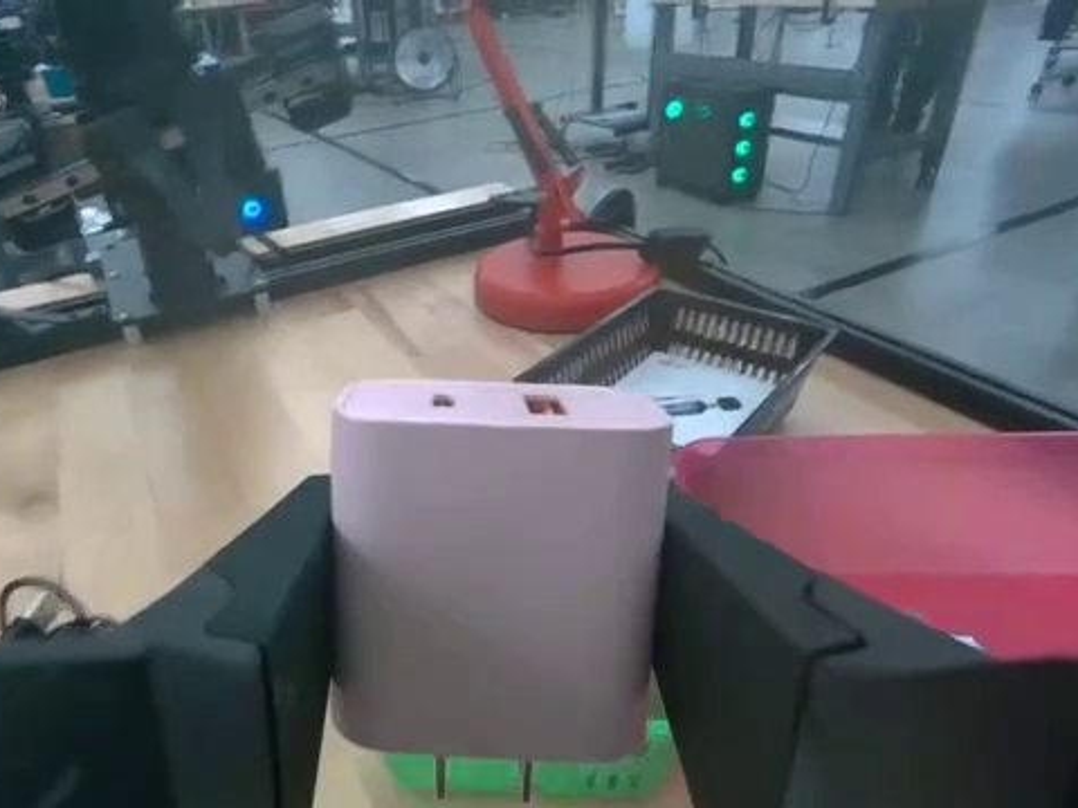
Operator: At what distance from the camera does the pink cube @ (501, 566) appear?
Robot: 8.4 centimeters
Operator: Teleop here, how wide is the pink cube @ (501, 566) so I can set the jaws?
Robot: 3.8 centimeters
